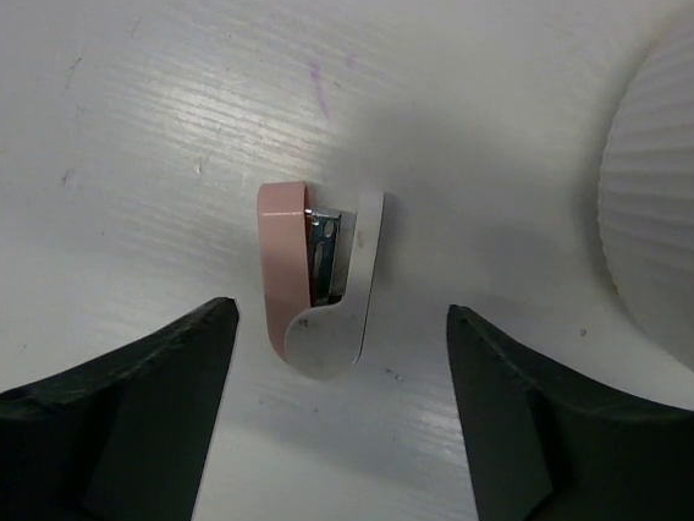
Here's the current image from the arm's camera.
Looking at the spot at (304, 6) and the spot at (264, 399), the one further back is the spot at (264, 399).
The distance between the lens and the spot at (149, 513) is 95 mm.
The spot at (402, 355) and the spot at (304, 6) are 134 mm apart.
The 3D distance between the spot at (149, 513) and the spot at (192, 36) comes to 151 mm.
